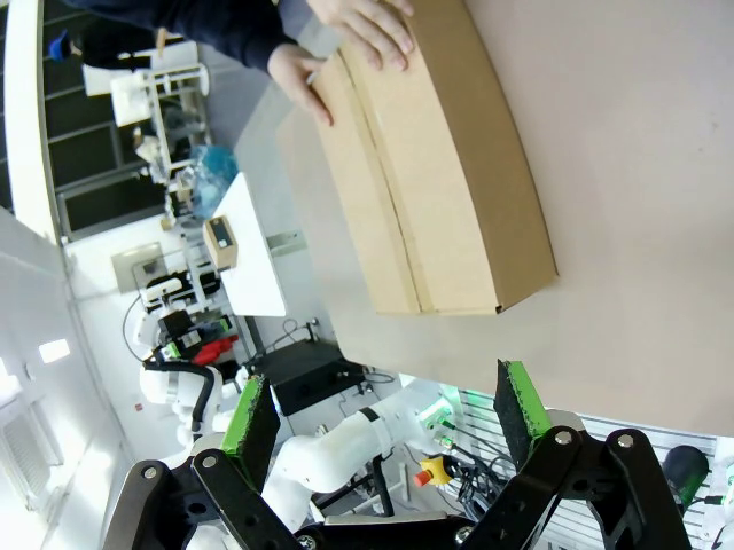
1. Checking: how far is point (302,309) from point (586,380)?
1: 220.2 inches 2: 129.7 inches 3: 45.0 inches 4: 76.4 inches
2
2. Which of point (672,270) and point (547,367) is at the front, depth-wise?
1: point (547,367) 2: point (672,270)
2
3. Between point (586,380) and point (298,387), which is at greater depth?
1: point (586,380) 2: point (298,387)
2
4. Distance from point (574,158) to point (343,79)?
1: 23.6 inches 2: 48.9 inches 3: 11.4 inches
3
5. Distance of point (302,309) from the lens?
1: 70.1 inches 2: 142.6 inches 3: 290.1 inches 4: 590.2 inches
2
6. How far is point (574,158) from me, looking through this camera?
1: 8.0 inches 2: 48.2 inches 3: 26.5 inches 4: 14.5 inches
4
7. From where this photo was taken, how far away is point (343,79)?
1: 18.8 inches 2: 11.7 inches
1
